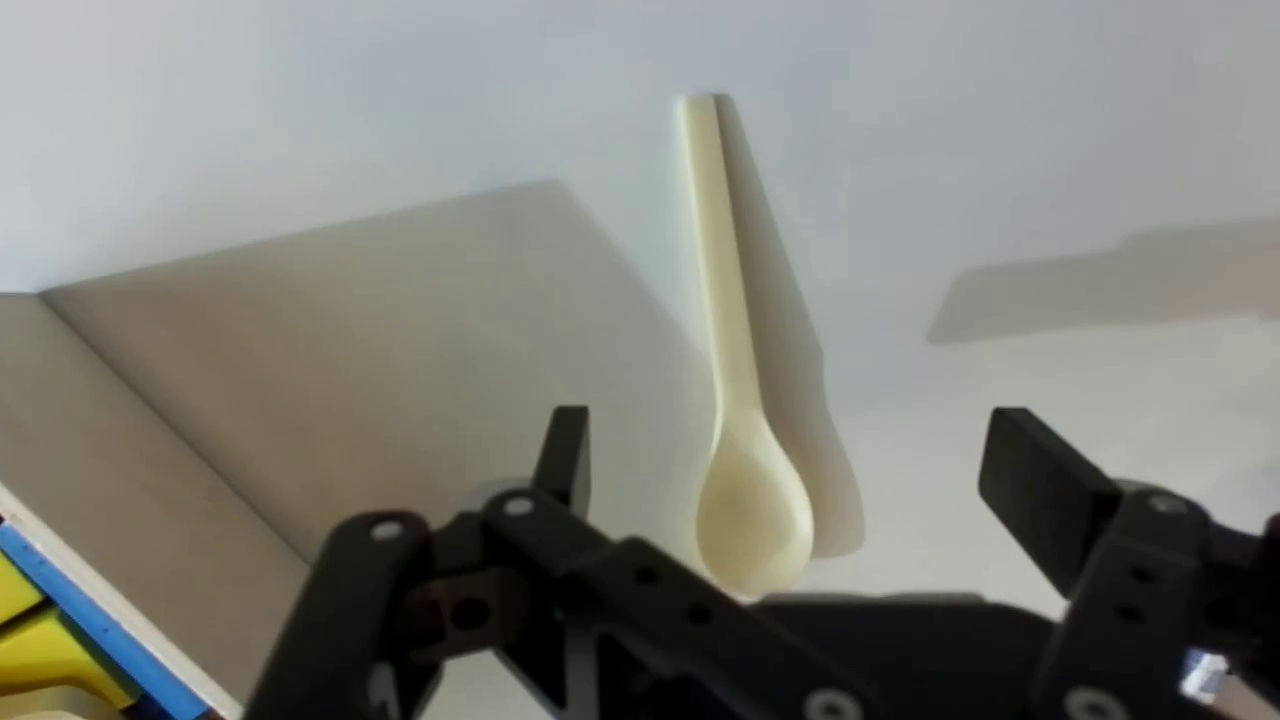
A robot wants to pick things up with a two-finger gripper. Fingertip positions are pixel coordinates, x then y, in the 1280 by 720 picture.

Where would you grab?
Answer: [[675, 402], [803, 398]]

